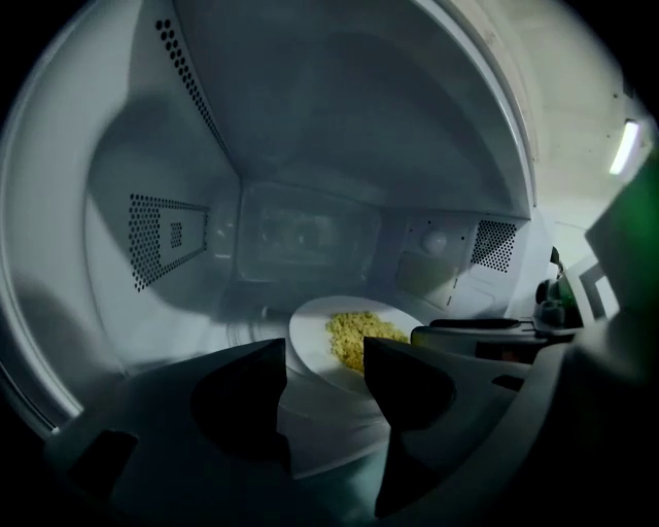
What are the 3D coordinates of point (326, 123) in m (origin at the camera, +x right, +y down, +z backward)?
(-0.001, -0.091, -0.080)

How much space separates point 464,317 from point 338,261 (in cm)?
24.6

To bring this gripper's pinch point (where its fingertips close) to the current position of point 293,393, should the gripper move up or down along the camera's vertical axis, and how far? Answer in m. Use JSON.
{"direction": "down", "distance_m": 0.040}

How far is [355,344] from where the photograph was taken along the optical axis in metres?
0.128

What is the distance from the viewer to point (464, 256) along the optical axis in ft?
0.547

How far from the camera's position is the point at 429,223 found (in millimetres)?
219

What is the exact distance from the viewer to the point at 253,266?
26.6cm

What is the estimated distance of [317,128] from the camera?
87 millimetres

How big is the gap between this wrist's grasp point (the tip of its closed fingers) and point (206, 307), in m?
0.135

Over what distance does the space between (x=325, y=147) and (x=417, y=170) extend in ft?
0.286

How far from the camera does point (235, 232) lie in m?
0.224

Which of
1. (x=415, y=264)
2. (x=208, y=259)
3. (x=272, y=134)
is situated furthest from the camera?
(x=415, y=264)

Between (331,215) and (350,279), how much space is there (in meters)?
0.148

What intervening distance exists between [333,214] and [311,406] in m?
0.288

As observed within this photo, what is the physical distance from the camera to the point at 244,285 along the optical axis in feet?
0.783

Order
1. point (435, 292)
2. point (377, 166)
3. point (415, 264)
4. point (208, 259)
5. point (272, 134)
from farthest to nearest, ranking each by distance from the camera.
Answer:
point (415, 264) → point (435, 292) → point (208, 259) → point (377, 166) → point (272, 134)

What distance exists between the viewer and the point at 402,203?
0.786ft

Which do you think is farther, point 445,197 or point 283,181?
point 283,181

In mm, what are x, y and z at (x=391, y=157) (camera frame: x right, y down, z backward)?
(55, -91, -114)

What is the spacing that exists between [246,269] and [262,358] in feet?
0.743

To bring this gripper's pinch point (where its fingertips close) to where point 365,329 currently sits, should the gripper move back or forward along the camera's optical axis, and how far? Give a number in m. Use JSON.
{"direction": "forward", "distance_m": 0.039}

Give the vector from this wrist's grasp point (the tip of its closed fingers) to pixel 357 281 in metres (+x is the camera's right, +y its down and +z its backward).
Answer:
(0.060, -0.011, -0.244)

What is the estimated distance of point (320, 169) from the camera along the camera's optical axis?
0.171 metres

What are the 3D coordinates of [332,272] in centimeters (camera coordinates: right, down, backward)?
(0.8, 2.0, -33.3)

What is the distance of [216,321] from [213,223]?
0.125 m

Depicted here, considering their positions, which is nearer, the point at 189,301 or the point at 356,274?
the point at 189,301

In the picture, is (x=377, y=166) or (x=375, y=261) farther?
(x=375, y=261)
